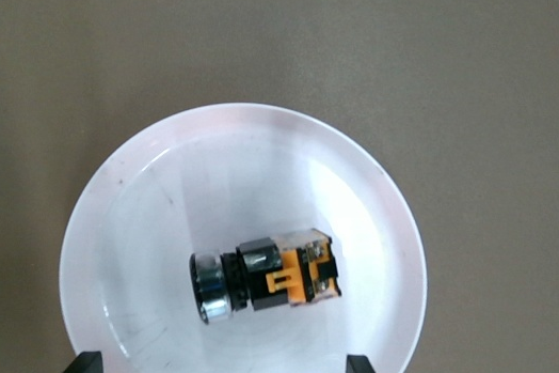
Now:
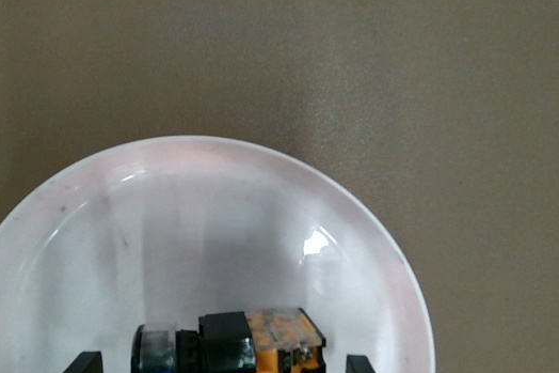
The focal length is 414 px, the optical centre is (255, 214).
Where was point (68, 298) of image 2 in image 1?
[135, 251]
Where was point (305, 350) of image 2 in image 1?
[318, 250]
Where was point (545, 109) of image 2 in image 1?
[480, 37]
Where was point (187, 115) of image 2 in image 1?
[201, 95]
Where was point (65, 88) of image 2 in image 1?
[107, 91]
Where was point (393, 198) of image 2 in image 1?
[371, 130]
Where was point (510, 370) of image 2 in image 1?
[492, 253]
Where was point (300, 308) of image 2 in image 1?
[312, 228]
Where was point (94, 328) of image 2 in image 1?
[158, 271]
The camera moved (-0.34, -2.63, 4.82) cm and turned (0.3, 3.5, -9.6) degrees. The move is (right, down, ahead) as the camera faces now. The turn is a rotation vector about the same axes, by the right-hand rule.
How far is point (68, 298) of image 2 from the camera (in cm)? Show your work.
In image 1: (135, 251)
Lens distortion: small
Corrected for the turn = (135, 251) rotated by (-0.3, -3.5, 9.6) degrees = (102, 231)
Disparity in y = 231 - 298 = -67 px
Pixels from centre = 231 - 214 = 17 px
Depth = (focal length * move down - pixels from centre * move ahead) / disparity = (414 * (-2.63) - 17 * 4.82) / (-67) = (-1088.82 - 81.94) / (-67) = -1170.76 / (-67) = 17.5 cm
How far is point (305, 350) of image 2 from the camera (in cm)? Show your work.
In image 1: (318, 250)
Lens distortion: small
Corrected for the turn = (318, 250) rotated by (-0.3, -3.5, 9.6) degrees = (285, 260)
Disparity in y = 260 - 350 = -90 px
Pixels from centre = 260 - 214 = 46 px
Depth = (focal length * move down - pixels from centre * move ahead) / disparity = (414 * (-2.63) - 46 * 4.82) / (-90) = (-1088.82 - 221.72) / (-90) = -1310.54 / (-90) = 14.6 cm
